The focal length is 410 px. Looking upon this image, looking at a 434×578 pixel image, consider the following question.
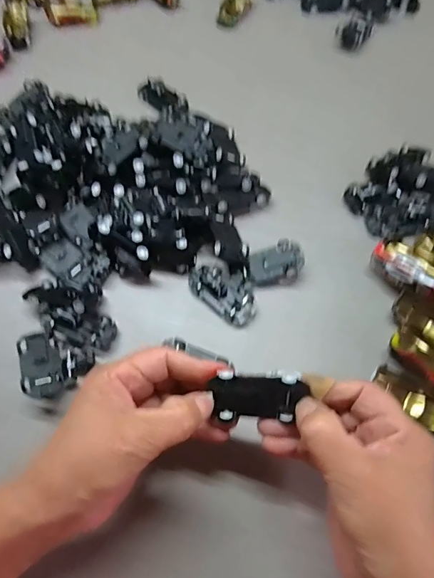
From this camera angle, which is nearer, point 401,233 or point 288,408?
point 288,408

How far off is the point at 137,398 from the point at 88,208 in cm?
22.2

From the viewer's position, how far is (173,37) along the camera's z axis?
0.535 meters

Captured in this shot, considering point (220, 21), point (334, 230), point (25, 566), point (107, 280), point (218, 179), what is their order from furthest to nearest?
1. point (220, 21)
2. point (334, 230)
3. point (218, 179)
4. point (107, 280)
5. point (25, 566)

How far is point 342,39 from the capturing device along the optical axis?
521mm

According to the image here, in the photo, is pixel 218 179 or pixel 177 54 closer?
pixel 218 179

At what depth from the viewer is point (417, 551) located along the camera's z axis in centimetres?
18.3

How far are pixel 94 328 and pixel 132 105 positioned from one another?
26.9cm

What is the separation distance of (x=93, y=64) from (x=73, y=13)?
0.097m

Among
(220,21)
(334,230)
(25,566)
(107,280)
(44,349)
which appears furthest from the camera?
(220,21)

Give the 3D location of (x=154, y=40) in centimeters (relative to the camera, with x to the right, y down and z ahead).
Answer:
(-7.6, -29.6, 52.9)

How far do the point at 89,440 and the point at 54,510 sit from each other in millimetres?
39

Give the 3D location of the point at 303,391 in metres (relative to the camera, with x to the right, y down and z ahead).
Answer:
(0.054, 0.065, 0.249)

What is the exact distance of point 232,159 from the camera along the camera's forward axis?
42.1 cm

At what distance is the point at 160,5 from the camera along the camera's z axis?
0.558 metres

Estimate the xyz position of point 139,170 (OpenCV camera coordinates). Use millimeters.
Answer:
(-73, -108, 393)

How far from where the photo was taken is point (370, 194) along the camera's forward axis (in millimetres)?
396

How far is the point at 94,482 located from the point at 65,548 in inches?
4.09

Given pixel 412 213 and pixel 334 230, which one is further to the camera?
pixel 334 230

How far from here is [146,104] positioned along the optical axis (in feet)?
1.552

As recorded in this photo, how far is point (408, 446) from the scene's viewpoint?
0.714 ft

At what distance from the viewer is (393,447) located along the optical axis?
0.218 meters

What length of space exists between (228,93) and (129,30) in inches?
6.19
